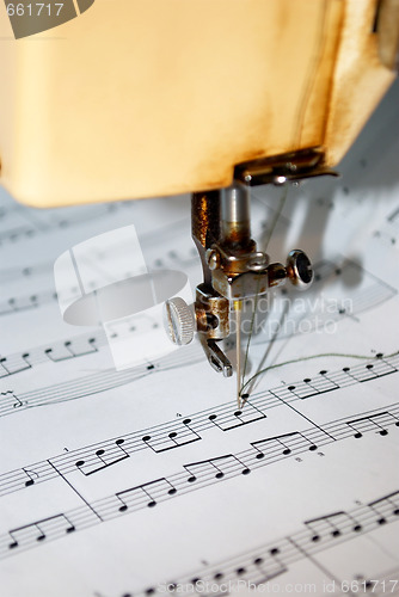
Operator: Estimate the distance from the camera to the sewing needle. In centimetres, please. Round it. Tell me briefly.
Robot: Somewhere near 34 cm.
